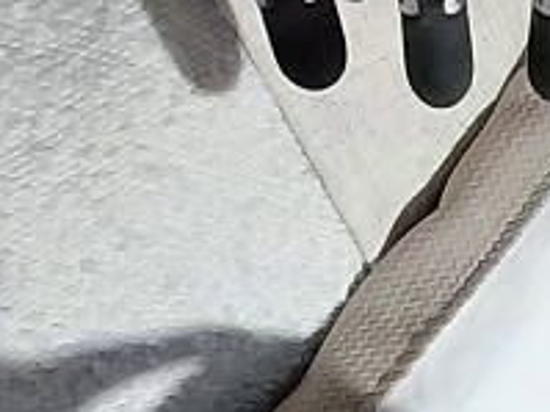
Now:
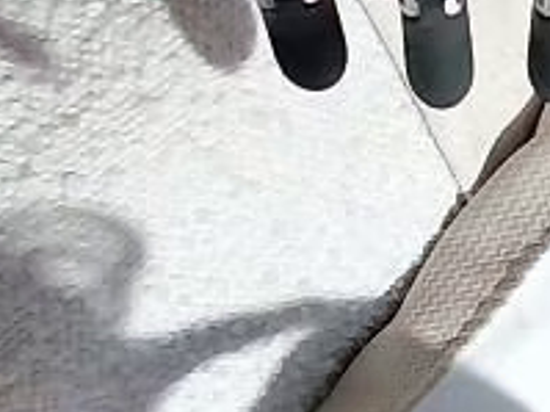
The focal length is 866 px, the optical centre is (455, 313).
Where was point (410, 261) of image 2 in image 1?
[319, 325]
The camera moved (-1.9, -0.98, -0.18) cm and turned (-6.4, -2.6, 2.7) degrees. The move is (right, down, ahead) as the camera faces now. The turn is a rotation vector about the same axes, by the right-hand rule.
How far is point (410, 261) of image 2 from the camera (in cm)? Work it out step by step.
In image 1: (319, 325)
Lens distortion: small
With the camera's turn undone = (319, 325) rotated by (6.4, 2.6, -2.7) degrees = (357, 234)
Shift in x = 357 - 410 = -53 px
Pixels from centre = 357 - 455 = -98 px
Depth = (focal length × move right - pixels from centre × move ahead) / shift = (866 × (-1.9) - (-98) × (-0.18)) / (-53) = (-1645.4 - 17.64) / (-53) = -1663.04 / (-53) = 31.4 cm
